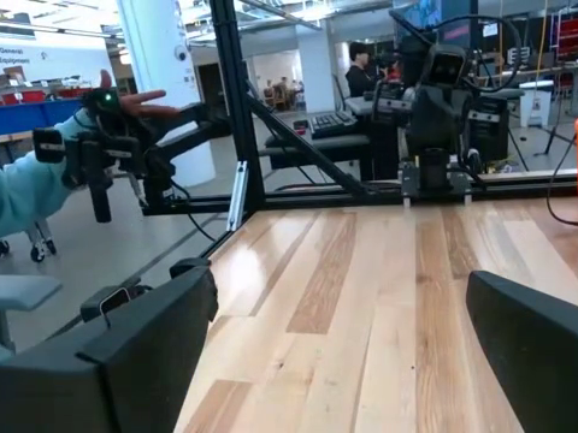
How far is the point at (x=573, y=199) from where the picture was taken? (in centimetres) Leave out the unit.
63.7
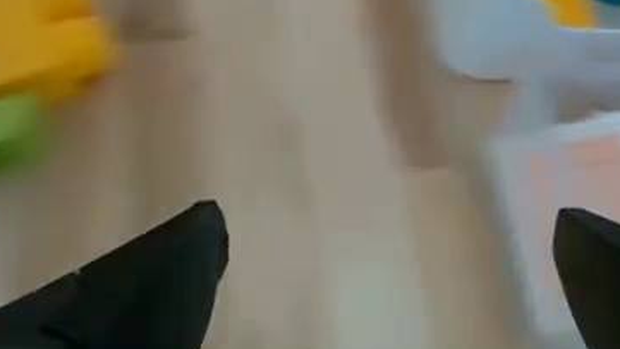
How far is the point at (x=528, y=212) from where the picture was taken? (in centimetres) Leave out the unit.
25.7
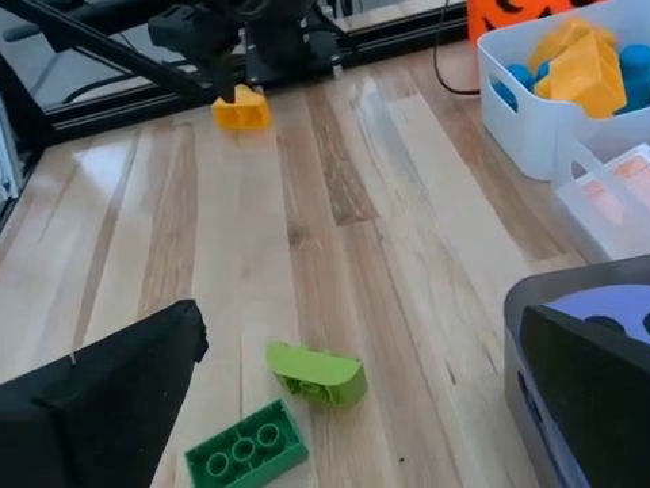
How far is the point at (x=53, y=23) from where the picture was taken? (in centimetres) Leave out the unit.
49.8
